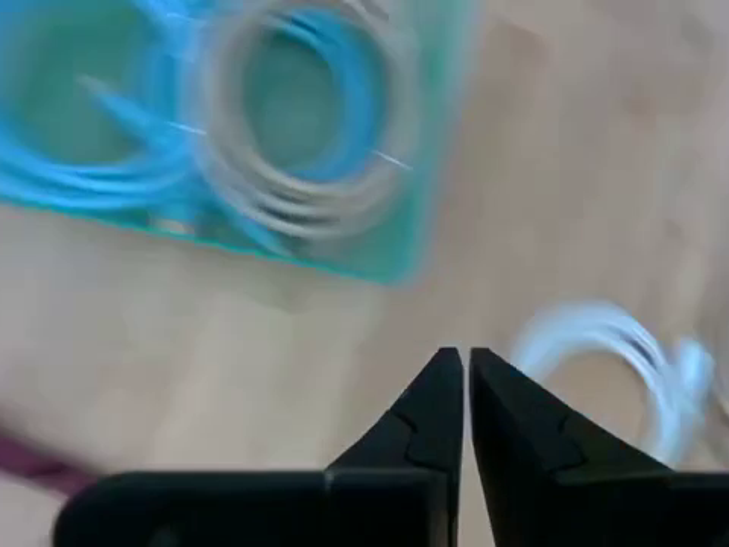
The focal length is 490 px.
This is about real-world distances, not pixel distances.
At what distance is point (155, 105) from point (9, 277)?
127 mm

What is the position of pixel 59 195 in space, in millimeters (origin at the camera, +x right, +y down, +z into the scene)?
(-149, -38, 258)

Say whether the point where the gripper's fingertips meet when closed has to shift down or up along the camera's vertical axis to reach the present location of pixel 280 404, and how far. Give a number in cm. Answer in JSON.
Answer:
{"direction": "down", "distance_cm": 6.0}

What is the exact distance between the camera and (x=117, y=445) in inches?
11.57

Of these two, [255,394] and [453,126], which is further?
[453,126]

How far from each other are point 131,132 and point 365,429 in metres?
0.228

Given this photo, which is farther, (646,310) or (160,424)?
(646,310)

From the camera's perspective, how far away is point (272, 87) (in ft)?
1.063

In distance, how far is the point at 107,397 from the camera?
0.296 meters

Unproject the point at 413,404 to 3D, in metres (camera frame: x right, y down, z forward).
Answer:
(0.008, 0.020, 0.076)

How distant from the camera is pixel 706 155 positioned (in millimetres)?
355

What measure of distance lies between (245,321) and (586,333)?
22.2 cm

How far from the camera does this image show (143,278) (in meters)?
0.305

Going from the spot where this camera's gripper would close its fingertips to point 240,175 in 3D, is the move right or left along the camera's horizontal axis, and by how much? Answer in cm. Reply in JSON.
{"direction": "left", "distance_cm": 8.8}

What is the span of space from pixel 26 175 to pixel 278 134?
136mm

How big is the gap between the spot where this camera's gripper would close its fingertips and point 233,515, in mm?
77

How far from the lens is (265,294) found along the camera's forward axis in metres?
0.311

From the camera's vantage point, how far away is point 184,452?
0.297 meters

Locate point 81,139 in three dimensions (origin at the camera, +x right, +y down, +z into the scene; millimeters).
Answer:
(-166, -80, 309)

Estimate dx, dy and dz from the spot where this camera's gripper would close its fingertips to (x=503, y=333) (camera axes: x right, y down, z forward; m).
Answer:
(0.072, 0.020, 0.216)

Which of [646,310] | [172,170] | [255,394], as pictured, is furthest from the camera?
[646,310]

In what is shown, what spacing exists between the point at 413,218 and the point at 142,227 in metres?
0.165

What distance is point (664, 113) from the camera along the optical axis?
1.166 feet

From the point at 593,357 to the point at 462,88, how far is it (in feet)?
0.685

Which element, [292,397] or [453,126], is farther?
[453,126]

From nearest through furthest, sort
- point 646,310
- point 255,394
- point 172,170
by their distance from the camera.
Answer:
point 172,170 → point 255,394 → point 646,310

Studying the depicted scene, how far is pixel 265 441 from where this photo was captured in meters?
0.302
